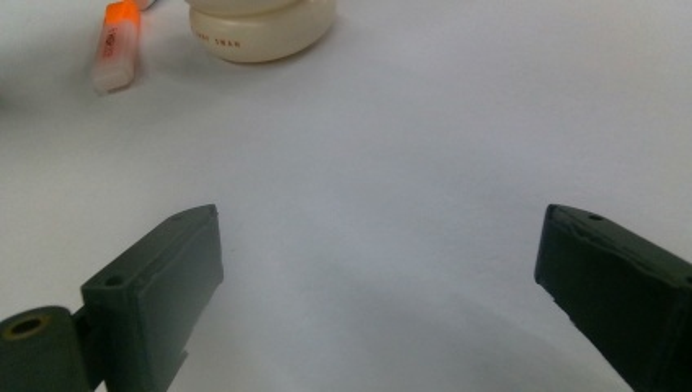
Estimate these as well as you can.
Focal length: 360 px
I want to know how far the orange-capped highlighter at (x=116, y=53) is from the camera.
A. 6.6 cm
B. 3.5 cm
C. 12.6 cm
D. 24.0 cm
D.
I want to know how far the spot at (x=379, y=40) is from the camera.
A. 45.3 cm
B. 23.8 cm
B.
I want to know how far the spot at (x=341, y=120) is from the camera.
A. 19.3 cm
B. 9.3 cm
A.
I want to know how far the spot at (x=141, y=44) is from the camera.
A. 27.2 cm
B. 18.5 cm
A.
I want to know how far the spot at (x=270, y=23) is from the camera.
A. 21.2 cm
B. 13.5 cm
A.
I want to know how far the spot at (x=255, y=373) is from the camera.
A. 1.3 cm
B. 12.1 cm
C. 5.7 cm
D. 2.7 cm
B.
